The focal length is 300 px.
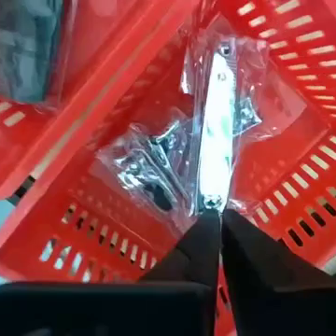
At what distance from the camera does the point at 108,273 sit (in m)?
0.153

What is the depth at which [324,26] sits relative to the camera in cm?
9.7

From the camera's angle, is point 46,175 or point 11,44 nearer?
point 46,175

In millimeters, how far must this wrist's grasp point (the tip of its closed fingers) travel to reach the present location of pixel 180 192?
50

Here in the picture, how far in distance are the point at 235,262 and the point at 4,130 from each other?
106 millimetres

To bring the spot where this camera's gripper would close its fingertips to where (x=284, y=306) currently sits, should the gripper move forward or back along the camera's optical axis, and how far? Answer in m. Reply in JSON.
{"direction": "back", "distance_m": 0.057}

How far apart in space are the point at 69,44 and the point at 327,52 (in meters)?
0.107

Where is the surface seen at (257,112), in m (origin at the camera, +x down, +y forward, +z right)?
(-0.027, 0.143, 0.043)

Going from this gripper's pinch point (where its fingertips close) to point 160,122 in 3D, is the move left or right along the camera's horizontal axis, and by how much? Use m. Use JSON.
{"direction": "left", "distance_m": 0.022}

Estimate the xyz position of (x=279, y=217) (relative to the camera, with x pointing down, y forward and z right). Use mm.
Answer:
(27, 158, 60)

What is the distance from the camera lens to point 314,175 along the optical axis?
5.99 inches

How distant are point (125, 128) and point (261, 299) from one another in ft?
0.370

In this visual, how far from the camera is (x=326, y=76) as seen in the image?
0.398 feet

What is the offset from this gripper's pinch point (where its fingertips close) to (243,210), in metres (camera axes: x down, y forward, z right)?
(0.006, 0.066, 0.025)

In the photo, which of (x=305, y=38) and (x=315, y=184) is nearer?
(x=305, y=38)

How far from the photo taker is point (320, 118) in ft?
0.508

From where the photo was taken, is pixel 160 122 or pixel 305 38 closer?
pixel 305 38

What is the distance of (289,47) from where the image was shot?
0.406 feet

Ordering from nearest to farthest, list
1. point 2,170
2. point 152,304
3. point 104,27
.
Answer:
point 152,304 < point 2,170 < point 104,27

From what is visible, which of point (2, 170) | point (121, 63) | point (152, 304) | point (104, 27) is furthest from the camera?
point (104, 27)

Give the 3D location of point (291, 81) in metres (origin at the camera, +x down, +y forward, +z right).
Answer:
(-0.043, 0.147, 0.062)

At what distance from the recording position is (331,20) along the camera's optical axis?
3.62 inches

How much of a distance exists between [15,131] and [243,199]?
0.394 feet

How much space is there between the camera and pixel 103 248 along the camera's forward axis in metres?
0.161

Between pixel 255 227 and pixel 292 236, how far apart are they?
7.1 cm

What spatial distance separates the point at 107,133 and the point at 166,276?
10.2 cm

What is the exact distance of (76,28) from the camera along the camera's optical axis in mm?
137
